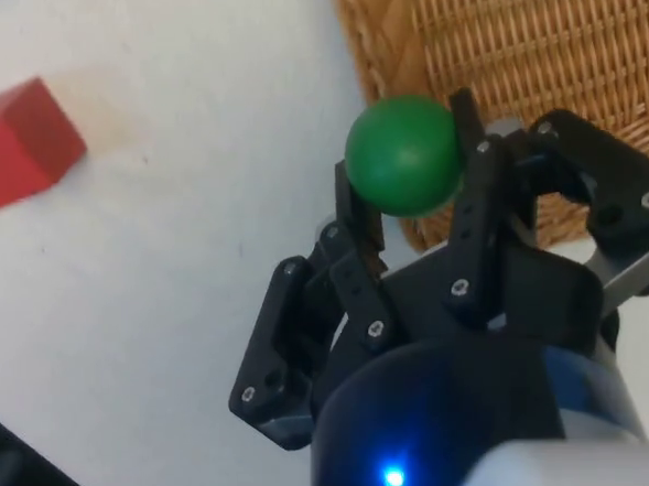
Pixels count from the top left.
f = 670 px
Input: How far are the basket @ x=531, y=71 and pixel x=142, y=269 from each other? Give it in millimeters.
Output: 287 millimeters
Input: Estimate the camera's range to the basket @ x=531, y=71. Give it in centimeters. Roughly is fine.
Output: 35 centimeters
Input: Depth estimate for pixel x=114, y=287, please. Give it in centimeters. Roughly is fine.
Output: 49 centimeters
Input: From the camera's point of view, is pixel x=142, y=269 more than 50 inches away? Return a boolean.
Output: false
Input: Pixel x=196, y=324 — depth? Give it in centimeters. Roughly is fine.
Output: 50 centimeters
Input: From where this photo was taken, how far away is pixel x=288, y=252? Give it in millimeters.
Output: 454 millimeters
